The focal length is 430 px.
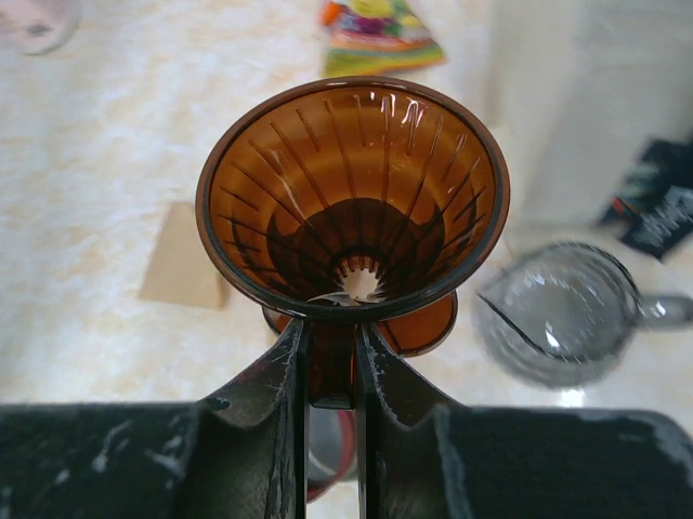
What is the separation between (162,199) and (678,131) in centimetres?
47.4

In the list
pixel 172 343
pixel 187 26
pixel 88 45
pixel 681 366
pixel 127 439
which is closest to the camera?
pixel 127 439

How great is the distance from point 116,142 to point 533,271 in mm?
517

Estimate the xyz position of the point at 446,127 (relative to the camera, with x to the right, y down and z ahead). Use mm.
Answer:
(37, -50, 157)

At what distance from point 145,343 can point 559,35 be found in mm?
443

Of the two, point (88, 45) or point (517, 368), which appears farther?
point (88, 45)

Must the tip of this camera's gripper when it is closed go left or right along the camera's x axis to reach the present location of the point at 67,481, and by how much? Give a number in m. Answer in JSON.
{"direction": "left", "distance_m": 0.016}

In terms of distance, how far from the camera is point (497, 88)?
353 millimetres

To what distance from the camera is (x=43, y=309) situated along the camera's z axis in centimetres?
49.7

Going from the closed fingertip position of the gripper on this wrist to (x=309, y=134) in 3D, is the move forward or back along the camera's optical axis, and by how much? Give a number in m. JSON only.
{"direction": "forward", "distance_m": 0.024}

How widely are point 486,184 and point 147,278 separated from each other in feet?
1.381

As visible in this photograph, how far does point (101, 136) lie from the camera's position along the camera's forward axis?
551mm

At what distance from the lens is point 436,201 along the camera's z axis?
0.564 feet

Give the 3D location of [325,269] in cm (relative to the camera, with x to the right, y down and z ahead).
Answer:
(-1.0, 0.3, 19.8)

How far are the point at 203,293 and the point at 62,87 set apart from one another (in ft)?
1.393

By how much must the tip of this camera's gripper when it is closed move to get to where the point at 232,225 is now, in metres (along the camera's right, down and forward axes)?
(-0.037, -0.034, 0.001)

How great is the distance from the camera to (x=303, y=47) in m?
0.500

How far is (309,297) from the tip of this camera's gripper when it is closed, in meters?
0.027

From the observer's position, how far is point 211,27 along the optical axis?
551 mm

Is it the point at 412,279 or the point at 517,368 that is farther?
the point at 517,368

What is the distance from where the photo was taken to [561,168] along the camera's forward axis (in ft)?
0.816

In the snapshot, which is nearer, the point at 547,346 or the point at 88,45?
the point at 547,346

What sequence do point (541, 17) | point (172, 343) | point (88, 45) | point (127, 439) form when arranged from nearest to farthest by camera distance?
point (127, 439), point (541, 17), point (172, 343), point (88, 45)

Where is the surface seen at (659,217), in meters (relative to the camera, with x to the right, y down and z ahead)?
(0.196, -0.028, 0.262)

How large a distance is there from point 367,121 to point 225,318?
0.310 m

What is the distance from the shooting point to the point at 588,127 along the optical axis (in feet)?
0.698

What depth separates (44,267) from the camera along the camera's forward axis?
51.4cm
